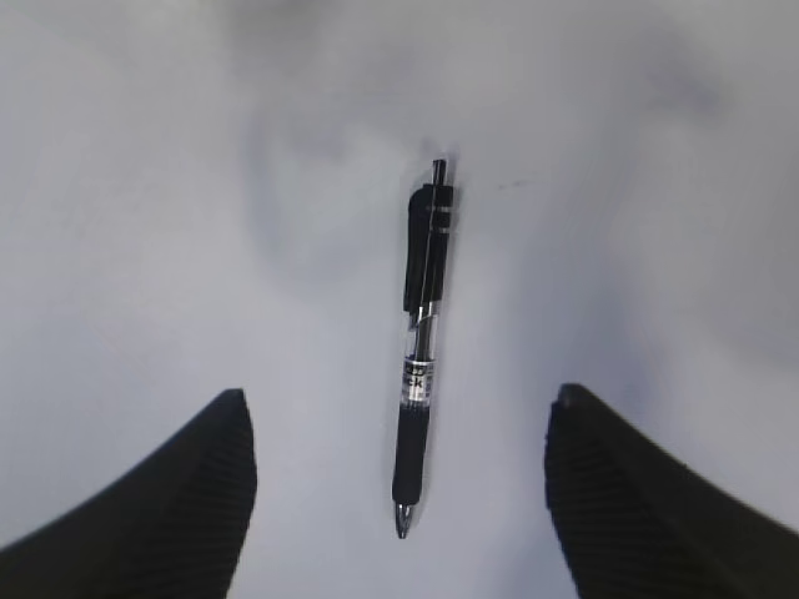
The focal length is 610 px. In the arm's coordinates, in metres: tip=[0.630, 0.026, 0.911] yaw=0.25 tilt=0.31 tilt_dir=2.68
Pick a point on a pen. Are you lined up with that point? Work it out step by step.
Pen: at (431, 202)
Going straight down, the gripper lands at: (461, 276)
Gap right in the image ≈ -0.011 m
Gap up in the image ≈ 0.027 m
Image right, in the arm's axes = (cos(yaw), sin(yaw)) = (cos(0.25), sin(0.25)) = (0.969, 0.247)
Image up, in the arm's axes = (-sin(yaw), cos(yaw)) = (-0.247, 0.969)
Move = gap right × image right + gap up × image up = -0.011 × (0.969, 0.247) + 0.027 × (-0.247, 0.969) = (-0.017, 0.023) m
New position = tip + move = (0.630, 0.026) + (-0.017, 0.023) = (0.613, 0.049) m
Distance to move = √((-0.017)² + 0.023²) = 0.029 m
Lined up (within 0.02 m)? 0.029 ≥ 0.02, so no
